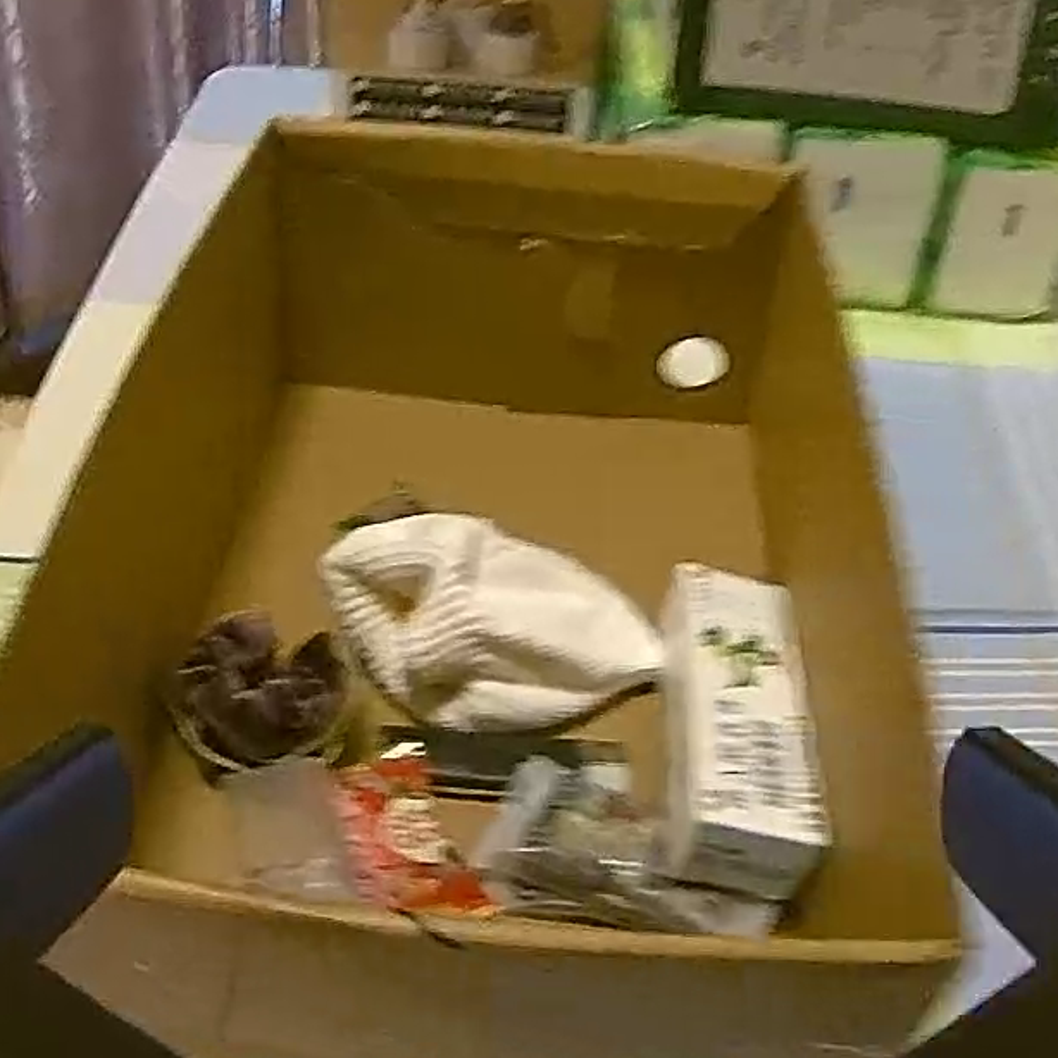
- width of the white knit hat: 6.9 centimetres
- the cardboard box at pixel (398, 309) depth value: 53.9 centimetres
- the white knit hat longest dimension: 10.9 centimetres
- Euclidean distance the white box at pixel (752, 829) to the white knit hat at pixel (493, 636): 10.8 centimetres
- nearer of the white knit hat and the white box at pixel (752, 829): the white box
